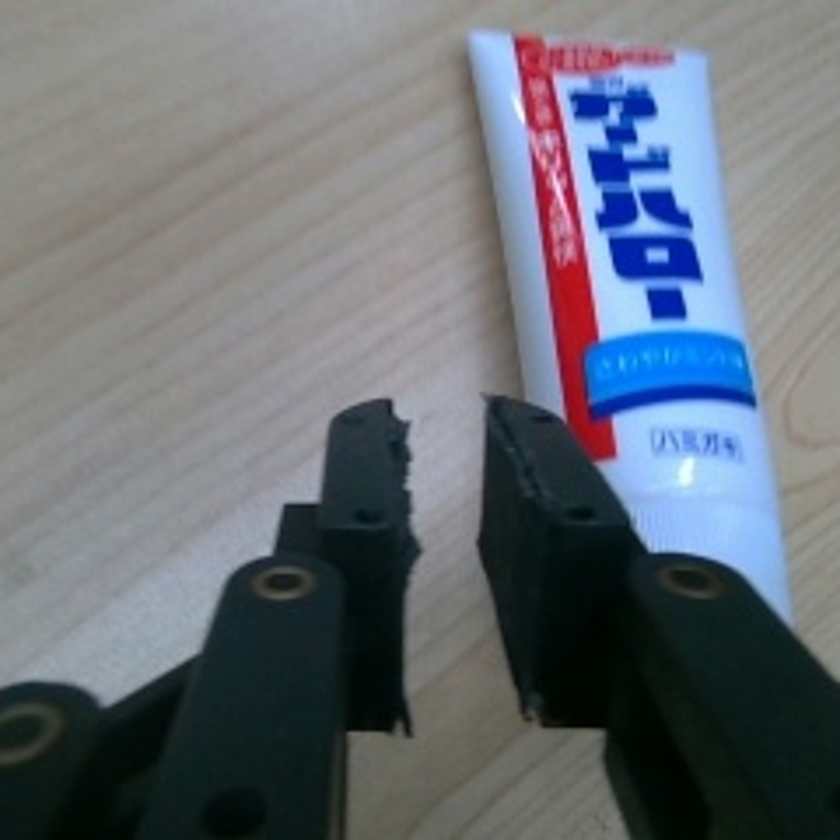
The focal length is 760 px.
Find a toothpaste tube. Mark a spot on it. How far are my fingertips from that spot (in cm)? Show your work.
Where the fingertips would meet: pixel (425, 470), depth ≈ 11.4 cm
Toothpaste tube: pixel (593, 110), depth ≈ 16.5 cm
Forward = object depth - fingertip depth = 16.5 - 11.4 = 5.1 cm
Right of the fingertips ≈ 4.1 cm
Down from the fingertips ≈ -7.5 cm
Distance = √(forward² + right² + down²) = √(5.1² + 4.1² + (-7.5)²) = 10.0 cm
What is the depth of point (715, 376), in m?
0.13
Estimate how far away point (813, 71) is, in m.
0.20
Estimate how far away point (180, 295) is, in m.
0.17
